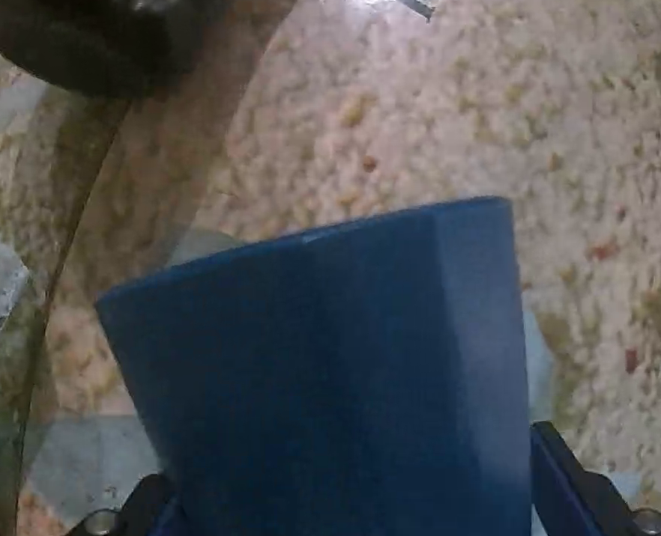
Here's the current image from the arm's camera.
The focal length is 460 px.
The spot at pixel (584, 183) is how far from the camera? roughly 13.1 centimetres
Depth to the spot at pixel (177, 349), please. roughly 5.8 centimetres
Distance of the spot at pixel (573, 322) from the lens? roughly 12.7 centimetres
What's the straight distance from the spot at pixel (573, 177) over to the spot at pixel (584, 183)? roughly 0.4 centimetres
